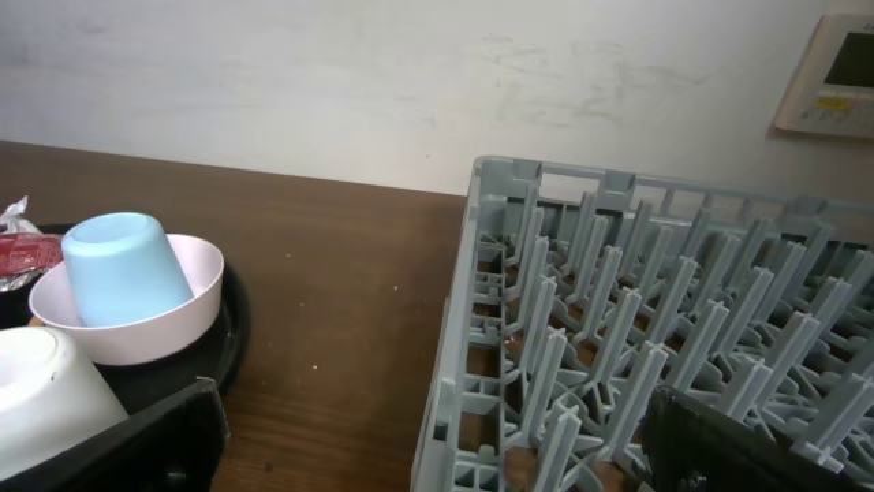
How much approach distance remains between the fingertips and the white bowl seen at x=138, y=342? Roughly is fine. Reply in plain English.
Along the tool axis, the white bowl seen at x=138, y=342 sits beyond the tool tip by 0.15 m.
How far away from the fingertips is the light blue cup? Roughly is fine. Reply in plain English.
Right now, the light blue cup is 0.27 m from the gripper tips.
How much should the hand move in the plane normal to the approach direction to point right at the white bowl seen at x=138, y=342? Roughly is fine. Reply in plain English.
The alignment correction needed for the white bowl seen at x=138, y=342 in the gripper frame is 0.19 m left and 0.10 m down.
